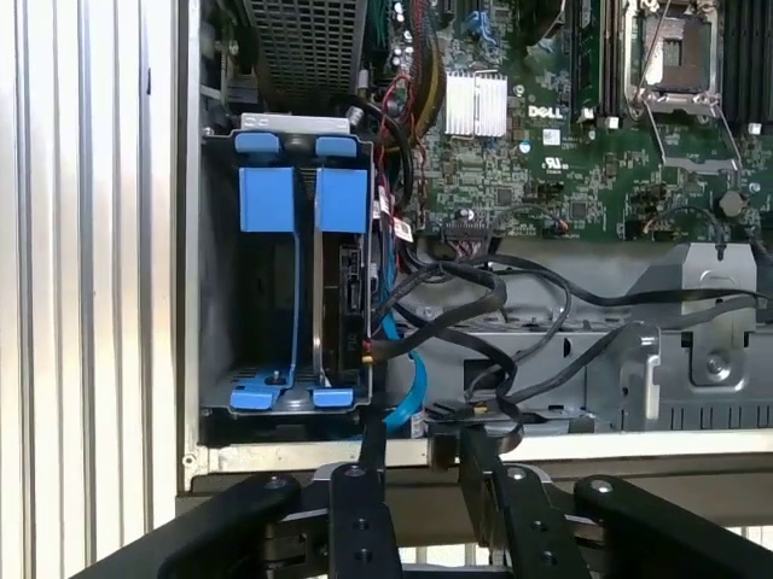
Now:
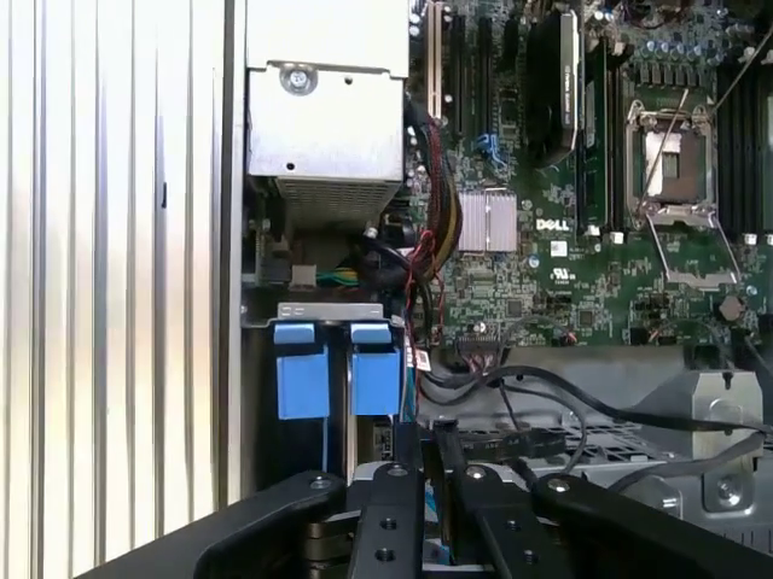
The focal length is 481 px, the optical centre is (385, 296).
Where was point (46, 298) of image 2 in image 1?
[30, 177]
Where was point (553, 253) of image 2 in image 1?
[546, 142]
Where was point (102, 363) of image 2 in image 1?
[87, 244]
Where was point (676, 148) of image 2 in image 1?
[679, 35]
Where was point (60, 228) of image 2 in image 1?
[43, 106]
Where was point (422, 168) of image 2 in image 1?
[409, 48]
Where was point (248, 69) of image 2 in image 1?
out of view
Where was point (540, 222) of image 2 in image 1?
[532, 109]
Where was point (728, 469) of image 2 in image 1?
[718, 343]
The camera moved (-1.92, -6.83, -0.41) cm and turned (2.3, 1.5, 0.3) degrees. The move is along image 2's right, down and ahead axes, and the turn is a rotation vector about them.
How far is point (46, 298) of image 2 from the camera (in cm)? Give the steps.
In image 1: (30, 177)
Lens distortion: small
With the camera's turn undone = (30, 177) rotated by (-2.3, -1.5, -0.3) degrees = (13, 197)
Disparity in y = 197 - 298 = -101 px
Pixels from centre = 197 - 296 = -99 px
Depth = (focal length · move down - pixels from centre · move ahead) / disparity = (481 · (-6.83) - (-99) · (-0.41)) / (-101) = (-3285.23 - 40.59) / (-101) = -3325.82 / (-101) = 32.9 cm
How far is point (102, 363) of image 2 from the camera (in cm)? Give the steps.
In image 1: (87, 244)
Lens distortion: small
With the camera's turn undone = (87, 244) rotated by (-2.3, -1.5, -0.3) degrees = (70, 264)
Disparity in y = 264 - 363 = -99 px
Pixels from centre = 264 - 296 = -32 px
Depth = (focal length · move down - pixels from centre · move ahead) / disparity = (481 · (-6.83) - (-32) · (-0.41)) / (-99) = (-3285.23 - 13.12) / (-99) = -3298.35 / (-99) = 33.3 cm
